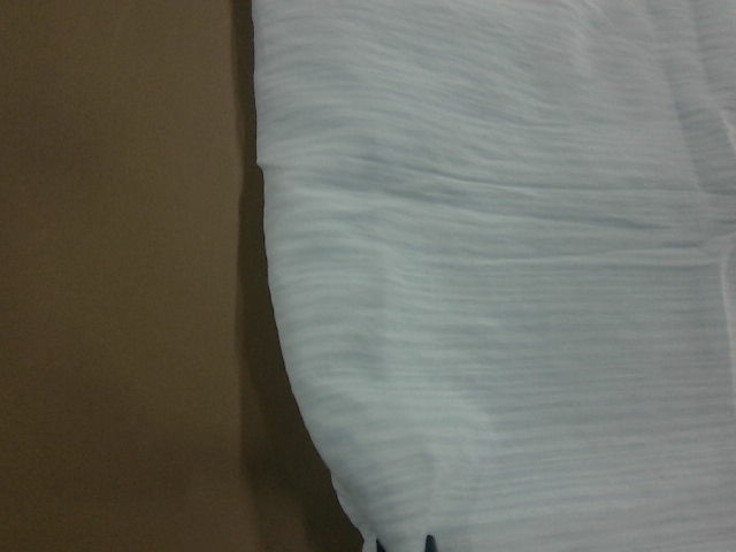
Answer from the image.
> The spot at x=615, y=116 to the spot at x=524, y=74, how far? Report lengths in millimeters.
approximately 44mm
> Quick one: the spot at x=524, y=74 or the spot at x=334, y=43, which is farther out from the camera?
the spot at x=524, y=74
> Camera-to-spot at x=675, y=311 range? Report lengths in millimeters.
approximately 213mm
